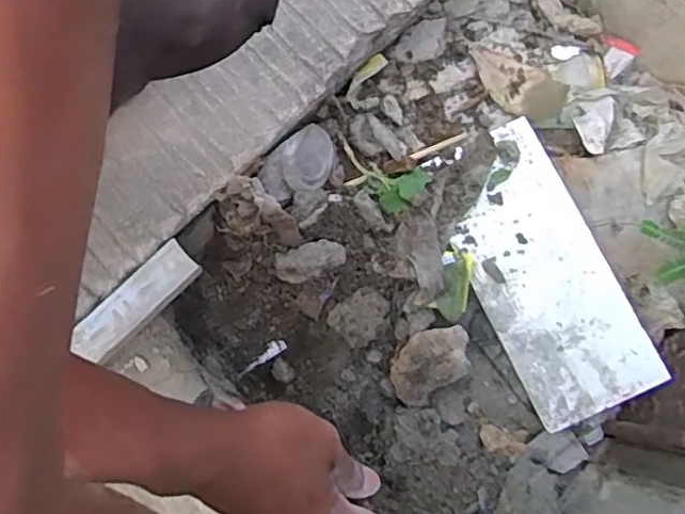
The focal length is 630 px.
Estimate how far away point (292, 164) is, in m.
0.507
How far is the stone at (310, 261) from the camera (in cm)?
52.6
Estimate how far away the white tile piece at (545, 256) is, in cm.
53.1
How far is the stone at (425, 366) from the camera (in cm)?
50.8
